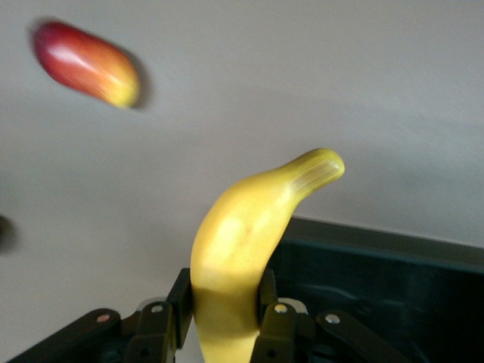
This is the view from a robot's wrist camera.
First claim: the banana is closer to the camera than the oblong fruit @ (81,60). Second claim: the oblong fruit @ (81,60) is closer to the camera than the banana. Which should be accepted, the second claim or the first claim?
the first claim
A horizontal scan of the image sees the oblong fruit @ (81,60) before the banana. At which edge, left or right, does the scan finish?
right
If the camera faces along -z, as in OpenGL, which would have the larger z coordinate, the banana or the oblong fruit @ (81,60)?
the banana
An arrow drawn on the photo from the banana to the oblong fruit @ (81,60) points which way horizontally, left or right?
left
